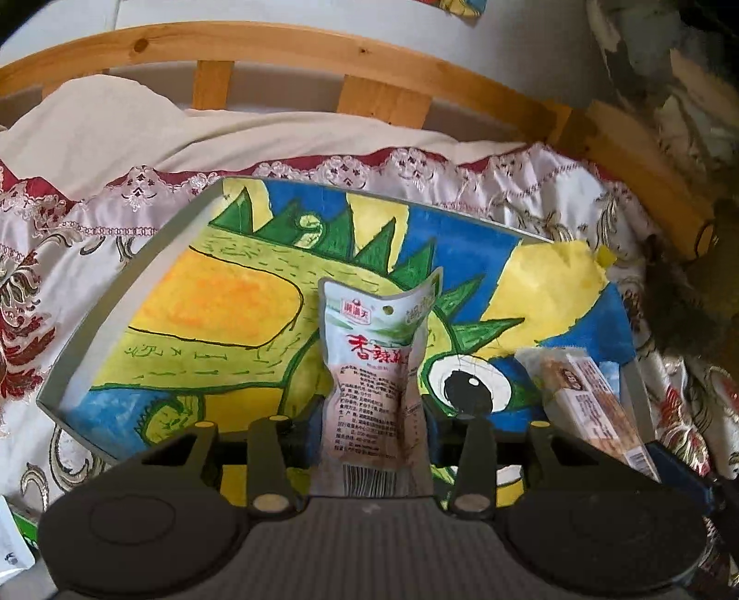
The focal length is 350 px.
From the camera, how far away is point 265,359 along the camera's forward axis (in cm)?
19.5

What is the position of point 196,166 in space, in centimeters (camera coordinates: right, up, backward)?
(-17.2, 15.0, -27.8)

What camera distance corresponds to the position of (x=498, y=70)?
0.400 m

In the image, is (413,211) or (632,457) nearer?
(632,457)

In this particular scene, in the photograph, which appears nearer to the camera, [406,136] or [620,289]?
[620,289]

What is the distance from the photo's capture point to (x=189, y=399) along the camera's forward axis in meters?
0.170

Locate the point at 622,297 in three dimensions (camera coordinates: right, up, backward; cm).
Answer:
(20.8, 1.9, -23.1)

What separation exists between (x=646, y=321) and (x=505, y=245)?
0.138 metres

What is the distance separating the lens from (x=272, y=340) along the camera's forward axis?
20.6cm

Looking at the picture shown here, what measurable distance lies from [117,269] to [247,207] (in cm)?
12.6

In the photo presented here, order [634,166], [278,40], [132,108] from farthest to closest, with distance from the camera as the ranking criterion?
[634,166], [278,40], [132,108]

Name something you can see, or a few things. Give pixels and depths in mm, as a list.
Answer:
- white spicy snack pouch (370, 369): 152 mm
- wooden bed rail (370, 50): 321 mm
- shallow grey tray (115, 295): 181 mm

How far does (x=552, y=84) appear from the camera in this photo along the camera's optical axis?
0.412 metres

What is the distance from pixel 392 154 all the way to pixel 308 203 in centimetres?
10.7

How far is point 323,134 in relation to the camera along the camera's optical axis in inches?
12.83

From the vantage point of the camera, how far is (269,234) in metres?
0.267

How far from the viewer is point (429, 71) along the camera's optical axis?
35.1 cm

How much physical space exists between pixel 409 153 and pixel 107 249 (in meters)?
0.300
